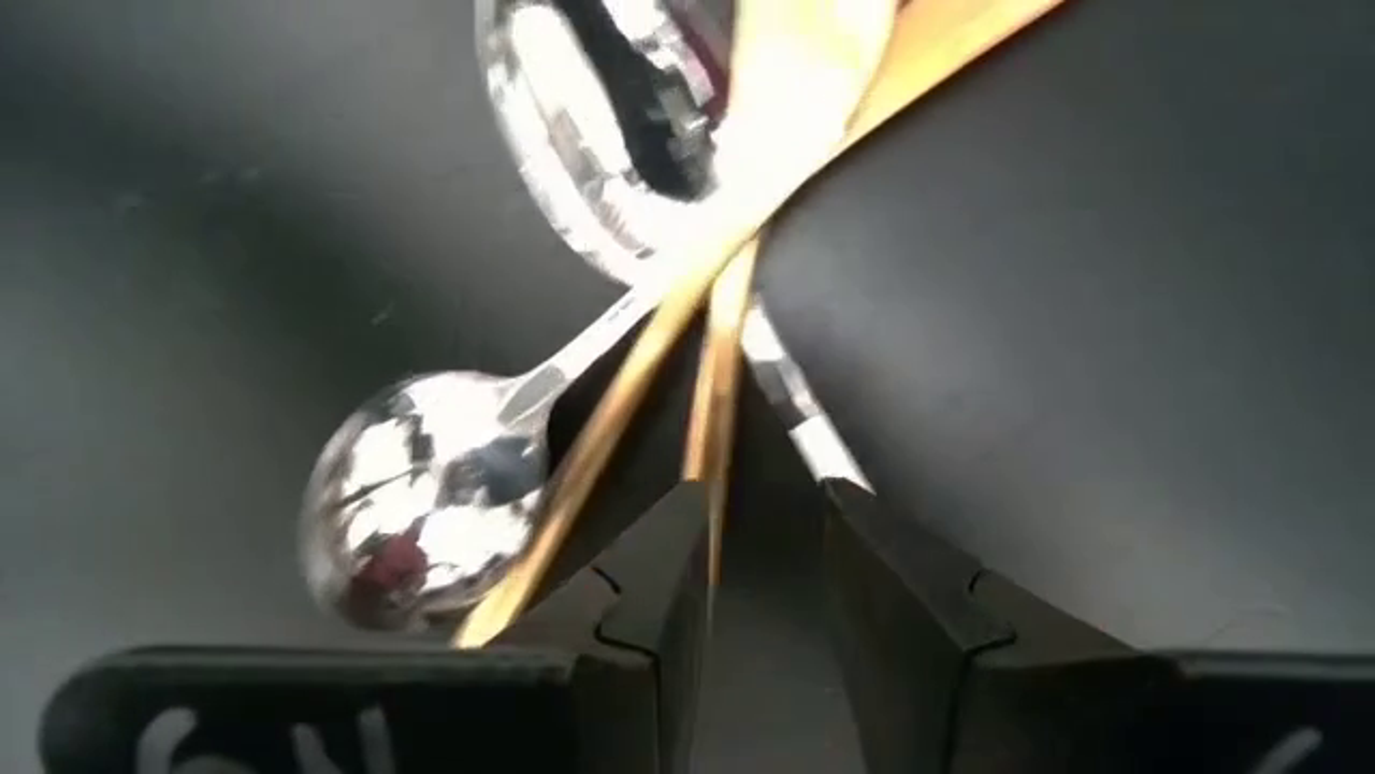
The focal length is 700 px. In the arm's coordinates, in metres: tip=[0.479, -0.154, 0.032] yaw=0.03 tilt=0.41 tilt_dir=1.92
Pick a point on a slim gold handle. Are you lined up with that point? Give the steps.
Slim gold handle: pixel (705, 439)
Spot straight below the gripper: (767, 490)
Gap right in the picture ~ -0.012 m
Gap up in the picture ~ 0.009 m
Picture right, in the arm's axes = (cos(yaw), sin(yaw)) = (cos(0.03), sin(0.03)) = (1.000, 0.030)
Picture up, in the arm's axes = (-sin(yaw), cos(yaw)) = (-0.030, 1.000)
Move = gap right * picture right + gap up * picture up = -0.012 * (1.000, 0.030) + 0.009 * (-0.030, 1.000) = (-0.012, 0.009) m
New position = tip + move = (0.479, -0.154) + (-0.012, 0.009) = (0.467, -0.145) m
Length of the move = sqrt((-0.012)**2 + 0.009**2) = 0.015 m
Lined up (within 0.02 m)? 0.015 < 0.02, so yes
